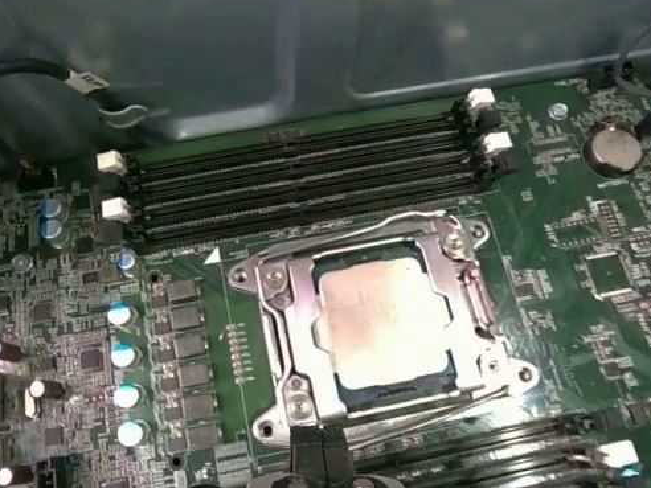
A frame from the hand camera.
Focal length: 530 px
At what distance from the camera does the cpu cover located at (279, 304) appear?
=> 19.2 cm
Out of the point at (420, 121) and the green motherboard located at (66, 304), which is closer in?
=> the green motherboard located at (66, 304)
How far is the point at (11, 363) from where the picture was taken?
=> 18.1 cm
Between the green motherboard located at (66, 304) and the cpu cover located at (279, 304), what's the distance?
=> 8.0 cm
What's the depth to the point at (80, 175)?
=> 20.7 cm
Estimate the camera's range to the point at (344, 422).
=> 18.2 cm
Estimate the camera's range to the point at (184, 278).
=> 19.6 cm
